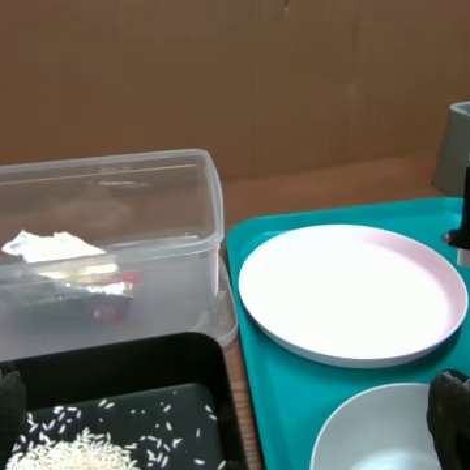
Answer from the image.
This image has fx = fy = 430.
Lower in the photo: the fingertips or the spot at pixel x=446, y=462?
The spot at pixel x=446, y=462 is lower in the photo.
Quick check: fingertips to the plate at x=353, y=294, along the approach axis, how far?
0.241 metres forward.
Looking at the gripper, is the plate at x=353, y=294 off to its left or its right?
For the plate at x=353, y=294, it's right.
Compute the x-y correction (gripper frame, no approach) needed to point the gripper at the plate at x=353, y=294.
It's 0.109 metres right and 0.137 metres down in the gripper's frame.
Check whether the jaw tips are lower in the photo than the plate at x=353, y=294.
Yes.
